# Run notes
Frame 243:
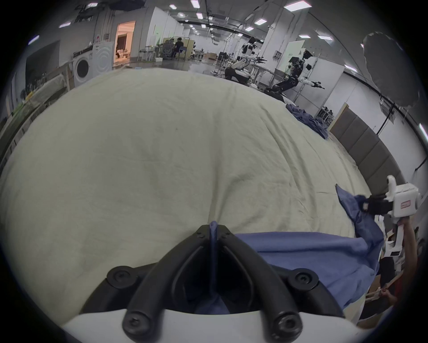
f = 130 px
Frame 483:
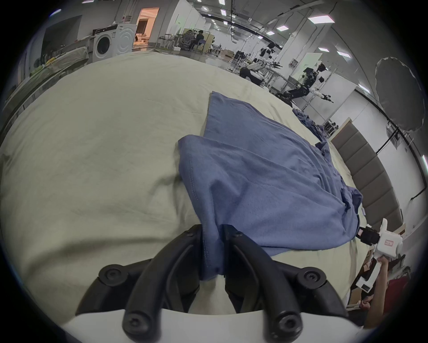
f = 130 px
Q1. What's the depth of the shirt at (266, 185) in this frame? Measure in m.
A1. 0.158 m.

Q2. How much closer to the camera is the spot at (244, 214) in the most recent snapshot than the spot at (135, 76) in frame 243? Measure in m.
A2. 0.264 m.

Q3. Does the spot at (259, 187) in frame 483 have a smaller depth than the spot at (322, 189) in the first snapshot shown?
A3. Yep.

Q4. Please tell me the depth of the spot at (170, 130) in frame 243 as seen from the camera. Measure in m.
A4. 0.188 m.

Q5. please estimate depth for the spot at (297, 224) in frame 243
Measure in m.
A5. 0.139 m.

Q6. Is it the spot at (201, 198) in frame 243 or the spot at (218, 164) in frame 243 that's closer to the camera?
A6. The spot at (201, 198) in frame 243.

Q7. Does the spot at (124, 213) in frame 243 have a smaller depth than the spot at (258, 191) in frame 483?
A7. Yep.

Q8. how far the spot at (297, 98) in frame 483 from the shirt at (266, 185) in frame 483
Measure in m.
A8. 4.385 m.

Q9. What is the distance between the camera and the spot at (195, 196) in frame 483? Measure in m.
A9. 0.109 m.

